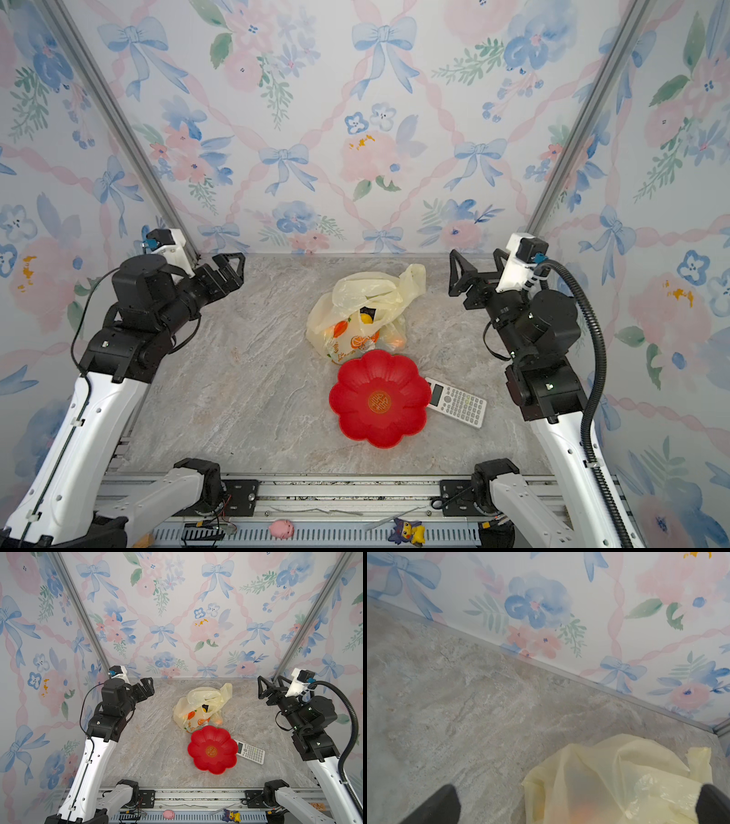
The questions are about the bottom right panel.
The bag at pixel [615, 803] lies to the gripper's right.
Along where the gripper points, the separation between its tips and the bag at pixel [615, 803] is 17 centimetres.
